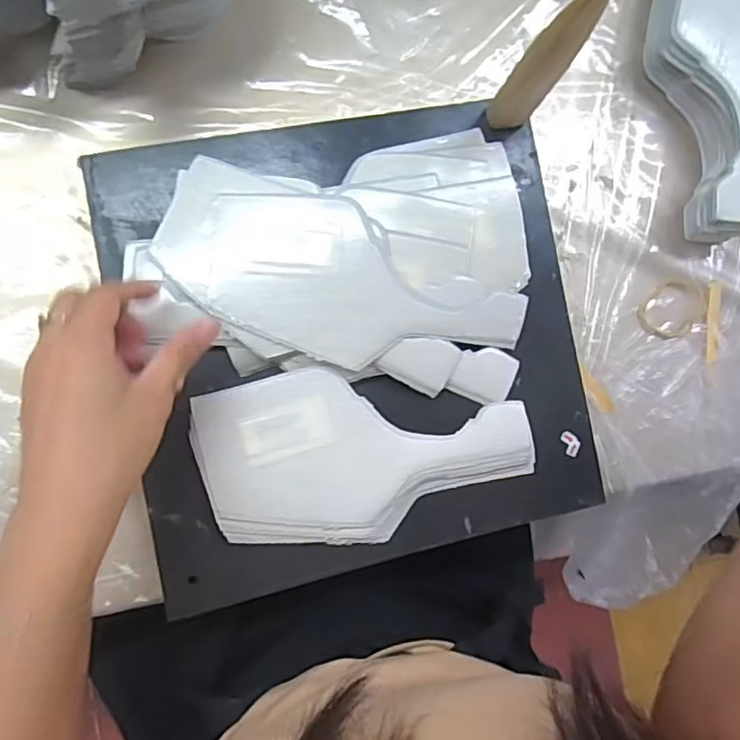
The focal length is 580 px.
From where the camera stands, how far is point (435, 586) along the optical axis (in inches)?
18.28

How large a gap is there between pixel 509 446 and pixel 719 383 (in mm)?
187

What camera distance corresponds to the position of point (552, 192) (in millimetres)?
437

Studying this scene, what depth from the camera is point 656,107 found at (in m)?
0.447

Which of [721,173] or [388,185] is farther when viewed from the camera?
[721,173]

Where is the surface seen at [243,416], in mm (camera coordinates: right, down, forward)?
(-78, 29, 365)

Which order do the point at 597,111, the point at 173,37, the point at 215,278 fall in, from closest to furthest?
the point at 215,278
the point at 173,37
the point at 597,111

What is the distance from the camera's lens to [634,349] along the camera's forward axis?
1.447ft

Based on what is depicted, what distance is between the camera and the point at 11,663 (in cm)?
26.1

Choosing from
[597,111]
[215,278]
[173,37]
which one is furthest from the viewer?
[597,111]

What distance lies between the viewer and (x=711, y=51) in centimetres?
40.7

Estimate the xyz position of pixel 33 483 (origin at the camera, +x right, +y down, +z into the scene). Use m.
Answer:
(-0.154, 0.052, 0.273)

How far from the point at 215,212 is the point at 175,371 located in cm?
11.5

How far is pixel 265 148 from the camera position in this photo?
39.0 cm

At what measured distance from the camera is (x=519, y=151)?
0.411m

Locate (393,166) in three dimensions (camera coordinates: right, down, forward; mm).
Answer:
(16, -137, 389)

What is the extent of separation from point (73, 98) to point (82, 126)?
0.022 m

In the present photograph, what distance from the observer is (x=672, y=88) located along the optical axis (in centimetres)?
44.2

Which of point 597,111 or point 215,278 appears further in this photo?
point 597,111

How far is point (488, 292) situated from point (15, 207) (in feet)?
1.035

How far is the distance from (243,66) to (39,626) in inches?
14.30

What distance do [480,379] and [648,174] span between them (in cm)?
21.7

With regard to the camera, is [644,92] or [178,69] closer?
[178,69]
